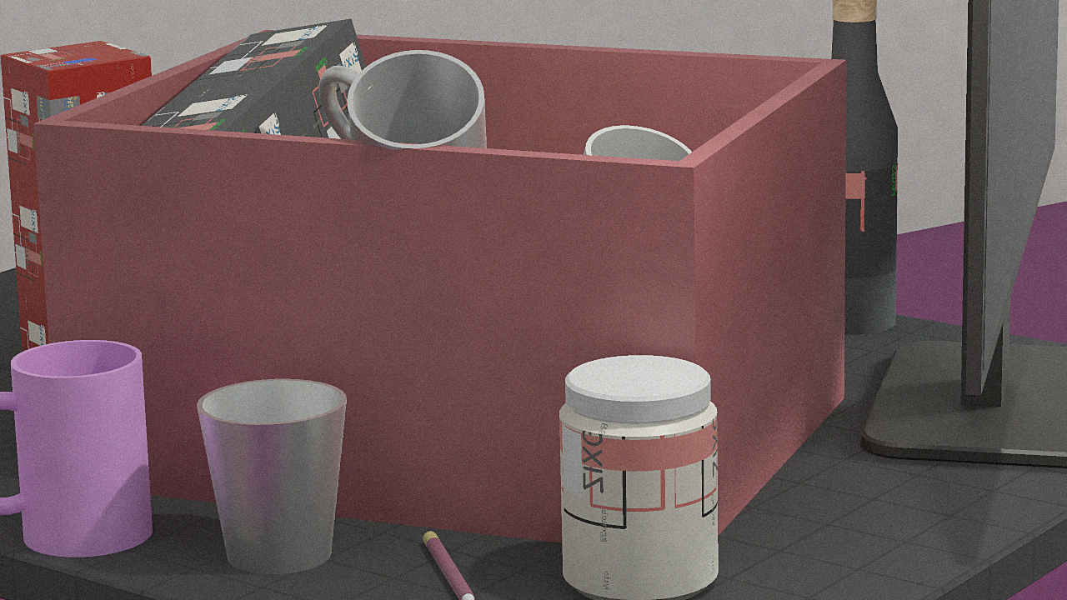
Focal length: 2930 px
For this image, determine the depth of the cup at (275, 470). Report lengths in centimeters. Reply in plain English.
About 157 centimeters from the camera.
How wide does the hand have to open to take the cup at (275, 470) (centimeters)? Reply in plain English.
It measures about 7 centimeters.
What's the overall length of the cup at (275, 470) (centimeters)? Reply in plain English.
Probably 11 centimeters.
